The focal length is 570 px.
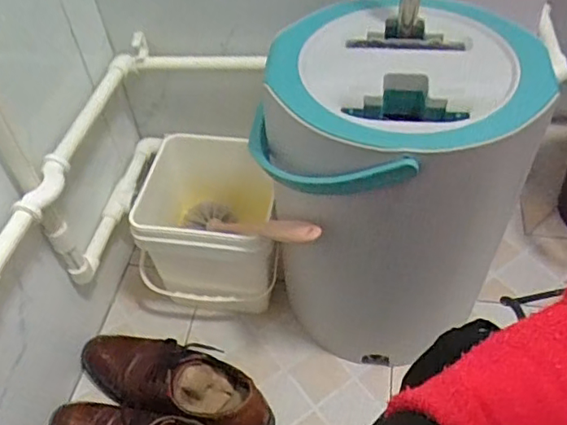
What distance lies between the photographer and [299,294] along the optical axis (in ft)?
2.588

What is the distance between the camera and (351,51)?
0.618 meters

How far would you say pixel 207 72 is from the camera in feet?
2.756

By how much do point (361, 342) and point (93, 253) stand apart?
39.0 centimetres

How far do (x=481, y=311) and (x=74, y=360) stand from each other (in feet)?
1.975

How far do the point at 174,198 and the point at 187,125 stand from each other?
0.405 ft

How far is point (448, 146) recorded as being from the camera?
493 mm

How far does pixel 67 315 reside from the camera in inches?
31.17

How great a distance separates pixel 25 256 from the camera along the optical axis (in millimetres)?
672

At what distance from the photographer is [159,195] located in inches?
36.33

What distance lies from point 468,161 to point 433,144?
47mm

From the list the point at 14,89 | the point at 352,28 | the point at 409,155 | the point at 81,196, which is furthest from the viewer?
the point at 81,196

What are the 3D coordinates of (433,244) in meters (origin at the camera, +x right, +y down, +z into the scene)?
(0.167, 0.036, 0.640)

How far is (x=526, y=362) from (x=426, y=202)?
32.4cm

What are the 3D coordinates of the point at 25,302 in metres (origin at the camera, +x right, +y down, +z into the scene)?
(-0.302, 0.105, 0.670)

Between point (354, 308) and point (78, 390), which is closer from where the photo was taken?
point (354, 308)

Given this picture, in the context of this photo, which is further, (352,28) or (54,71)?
(54,71)

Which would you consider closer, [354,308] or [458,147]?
[458,147]

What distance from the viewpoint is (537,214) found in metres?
0.956

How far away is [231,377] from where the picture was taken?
749mm

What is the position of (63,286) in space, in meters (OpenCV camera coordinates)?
(-0.295, 0.099, 0.767)

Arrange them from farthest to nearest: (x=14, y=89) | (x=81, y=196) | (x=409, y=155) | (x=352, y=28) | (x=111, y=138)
(x=111, y=138) → (x=81, y=196) → (x=14, y=89) → (x=352, y=28) → (x=409, y=155)

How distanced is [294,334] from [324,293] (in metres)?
0.122
